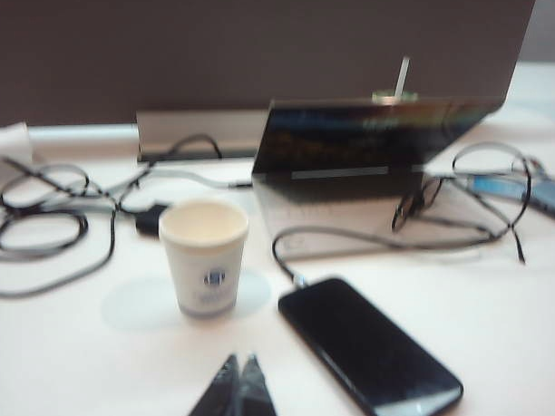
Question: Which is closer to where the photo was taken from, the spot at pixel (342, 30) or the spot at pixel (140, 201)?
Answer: spot at pixel (140, 201)

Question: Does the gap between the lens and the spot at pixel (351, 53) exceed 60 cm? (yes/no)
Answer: Yes

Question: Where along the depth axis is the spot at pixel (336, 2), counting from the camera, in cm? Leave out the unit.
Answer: 72.7

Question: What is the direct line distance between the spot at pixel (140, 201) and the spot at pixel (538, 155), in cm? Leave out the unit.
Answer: 73.0

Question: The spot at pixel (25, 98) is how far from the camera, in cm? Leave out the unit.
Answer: 70.9

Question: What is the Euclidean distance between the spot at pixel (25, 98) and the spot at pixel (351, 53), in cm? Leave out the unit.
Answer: 58.3

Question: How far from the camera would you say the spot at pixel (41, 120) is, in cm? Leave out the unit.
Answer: 73.4

